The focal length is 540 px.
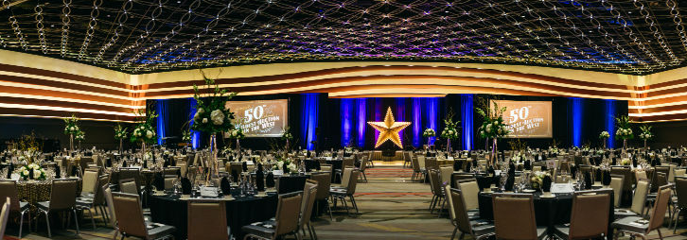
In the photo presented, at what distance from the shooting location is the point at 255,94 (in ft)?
80.3

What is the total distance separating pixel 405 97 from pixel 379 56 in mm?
2064

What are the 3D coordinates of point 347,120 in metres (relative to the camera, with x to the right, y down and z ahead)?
(0.21, 0.02, 23.47)

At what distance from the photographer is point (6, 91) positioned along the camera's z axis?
2217cm

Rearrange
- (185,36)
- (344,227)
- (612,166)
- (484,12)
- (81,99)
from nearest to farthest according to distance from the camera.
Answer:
(344,227) < (612,166) < (484,12) < (185,36) < (81,99)

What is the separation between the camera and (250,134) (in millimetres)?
24757

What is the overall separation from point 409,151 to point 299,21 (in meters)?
7.20

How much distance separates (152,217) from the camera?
5468mm

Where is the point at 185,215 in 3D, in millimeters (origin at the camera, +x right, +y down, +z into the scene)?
(-1431, 880, 5113)

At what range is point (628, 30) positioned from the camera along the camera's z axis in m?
16.2

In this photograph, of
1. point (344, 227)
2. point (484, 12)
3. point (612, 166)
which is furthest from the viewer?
point (484, 12)

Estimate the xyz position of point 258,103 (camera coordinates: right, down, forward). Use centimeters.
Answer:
(-370, -73, 2449)

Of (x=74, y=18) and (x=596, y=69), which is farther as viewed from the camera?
(x=596, y=69)

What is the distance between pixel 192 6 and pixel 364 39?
634 centimetres

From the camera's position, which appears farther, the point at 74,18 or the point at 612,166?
the point at 74,18

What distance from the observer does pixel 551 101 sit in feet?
76.1

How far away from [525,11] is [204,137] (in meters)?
16.9

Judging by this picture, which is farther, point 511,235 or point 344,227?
point 344,227

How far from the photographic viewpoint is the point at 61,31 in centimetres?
1766

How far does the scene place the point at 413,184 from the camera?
43.1 ft

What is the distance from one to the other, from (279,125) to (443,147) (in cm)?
719

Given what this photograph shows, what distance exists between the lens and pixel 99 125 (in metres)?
25.8

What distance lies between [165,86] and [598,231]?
25.0 metres
